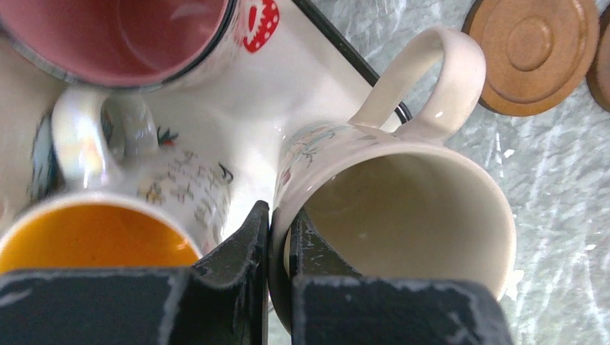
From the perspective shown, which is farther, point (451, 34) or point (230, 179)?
point (230, 179)

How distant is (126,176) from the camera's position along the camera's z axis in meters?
0.14

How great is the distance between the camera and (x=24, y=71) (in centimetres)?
12.9

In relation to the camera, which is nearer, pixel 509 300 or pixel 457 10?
pixel 457 10

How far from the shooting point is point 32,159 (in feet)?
0.39

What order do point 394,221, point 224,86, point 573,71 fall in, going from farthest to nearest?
point 573,71
point 224,86
point 394,221

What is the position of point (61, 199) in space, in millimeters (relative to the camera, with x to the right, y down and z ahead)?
(-92, 10, 122)

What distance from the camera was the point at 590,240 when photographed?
1.063 ft

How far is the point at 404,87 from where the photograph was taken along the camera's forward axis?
16.3 cm

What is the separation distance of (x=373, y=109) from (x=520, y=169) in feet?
0.64

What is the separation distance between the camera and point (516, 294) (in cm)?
32.7

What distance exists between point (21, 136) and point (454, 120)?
15.5 centimetres

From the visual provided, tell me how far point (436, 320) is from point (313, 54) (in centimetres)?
22.6

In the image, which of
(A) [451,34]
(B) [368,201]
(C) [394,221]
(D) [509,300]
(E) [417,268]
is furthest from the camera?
(D) [509,300]

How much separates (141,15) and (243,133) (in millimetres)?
100

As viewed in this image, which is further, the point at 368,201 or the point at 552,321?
the point at 552,321

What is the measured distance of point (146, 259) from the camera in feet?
0.76

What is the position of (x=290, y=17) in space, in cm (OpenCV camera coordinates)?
(-1.0, -10.7, 22.5)

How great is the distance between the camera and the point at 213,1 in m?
0.21

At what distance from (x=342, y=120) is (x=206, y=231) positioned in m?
0.14

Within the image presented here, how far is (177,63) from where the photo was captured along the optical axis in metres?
0.22

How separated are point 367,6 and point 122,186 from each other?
0.20 metres

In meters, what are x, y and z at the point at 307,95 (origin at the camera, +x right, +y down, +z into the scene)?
(0.002, -0.057, 0.243)
